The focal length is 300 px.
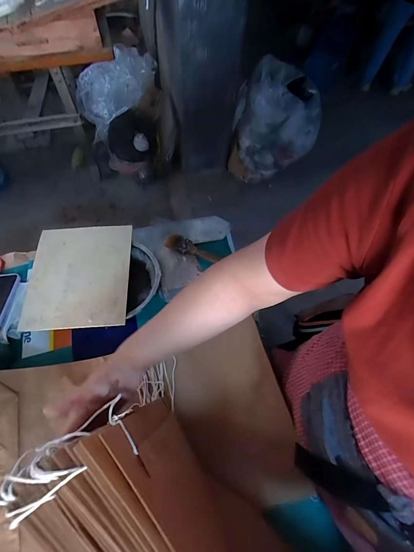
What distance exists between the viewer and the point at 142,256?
2.582ft

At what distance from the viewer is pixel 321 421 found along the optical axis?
39.5 centimetres

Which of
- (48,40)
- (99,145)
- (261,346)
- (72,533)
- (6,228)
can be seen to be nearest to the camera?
(72,533)

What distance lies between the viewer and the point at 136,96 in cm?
197.7

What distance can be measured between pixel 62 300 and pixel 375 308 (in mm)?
656

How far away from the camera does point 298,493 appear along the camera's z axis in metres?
0.537

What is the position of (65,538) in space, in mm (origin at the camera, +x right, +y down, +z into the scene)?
(-124, 230, 260)

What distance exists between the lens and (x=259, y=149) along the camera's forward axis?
164.6cm

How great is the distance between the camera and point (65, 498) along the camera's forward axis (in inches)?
10.44

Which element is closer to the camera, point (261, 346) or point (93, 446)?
point (93, 446)

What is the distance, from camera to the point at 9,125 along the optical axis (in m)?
1.643

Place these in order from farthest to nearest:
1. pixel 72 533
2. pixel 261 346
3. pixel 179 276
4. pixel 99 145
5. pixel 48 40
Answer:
pixel 99 145 > pixel 48 40 > pixel 179 276 > pixel 261 346 > pixel 72 533

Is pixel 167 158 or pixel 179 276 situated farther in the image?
pixel 167 158

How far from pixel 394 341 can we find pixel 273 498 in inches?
18.44

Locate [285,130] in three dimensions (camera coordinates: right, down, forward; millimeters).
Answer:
(404, -750, 1525)

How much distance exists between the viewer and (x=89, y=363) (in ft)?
2.183

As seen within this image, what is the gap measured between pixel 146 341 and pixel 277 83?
160.0 centimetres

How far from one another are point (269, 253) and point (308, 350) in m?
0.295

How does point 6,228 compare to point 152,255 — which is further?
point 6,228

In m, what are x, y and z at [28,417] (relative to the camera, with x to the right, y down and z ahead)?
(-0.334, 0.264, 0.554)

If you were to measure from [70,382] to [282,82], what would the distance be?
166.0cm

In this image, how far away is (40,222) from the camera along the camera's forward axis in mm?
1768

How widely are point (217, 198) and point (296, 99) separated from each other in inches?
26.50
